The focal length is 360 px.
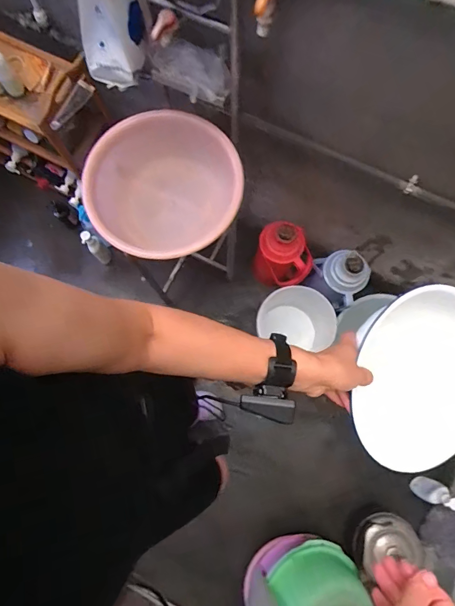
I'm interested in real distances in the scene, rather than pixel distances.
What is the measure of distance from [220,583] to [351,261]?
123.1cm

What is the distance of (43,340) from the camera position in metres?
0.237

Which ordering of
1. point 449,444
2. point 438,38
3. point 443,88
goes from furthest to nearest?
point 443,88 → point 438,38 → point 449,444

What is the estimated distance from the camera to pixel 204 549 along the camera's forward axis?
1250mm

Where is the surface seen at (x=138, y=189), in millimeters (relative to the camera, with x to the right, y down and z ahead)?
(-250, -317, 1019)

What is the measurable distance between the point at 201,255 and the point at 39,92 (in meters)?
0.711

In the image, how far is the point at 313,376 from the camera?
455 mm

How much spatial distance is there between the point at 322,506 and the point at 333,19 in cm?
148.3

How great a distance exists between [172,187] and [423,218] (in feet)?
2.460

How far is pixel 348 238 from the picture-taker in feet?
4.271

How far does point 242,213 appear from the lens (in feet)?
4.399

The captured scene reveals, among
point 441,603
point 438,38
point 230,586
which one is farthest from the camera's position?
point 230,586

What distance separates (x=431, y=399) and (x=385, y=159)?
0.716 metres

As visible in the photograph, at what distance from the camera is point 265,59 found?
0.814 meters

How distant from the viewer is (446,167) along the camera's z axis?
40.14 inches

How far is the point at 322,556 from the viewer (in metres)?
1.168

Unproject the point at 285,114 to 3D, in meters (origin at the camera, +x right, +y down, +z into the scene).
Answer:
(0.150, -0.486, 0.952)

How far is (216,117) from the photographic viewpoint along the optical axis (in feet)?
3.033

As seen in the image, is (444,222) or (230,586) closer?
(444,222)

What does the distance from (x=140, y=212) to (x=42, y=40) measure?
0.542 metres

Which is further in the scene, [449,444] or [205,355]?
[449,444]

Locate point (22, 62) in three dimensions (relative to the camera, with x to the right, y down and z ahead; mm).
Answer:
(-560, -655, 993)

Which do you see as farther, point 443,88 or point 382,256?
point 382,256
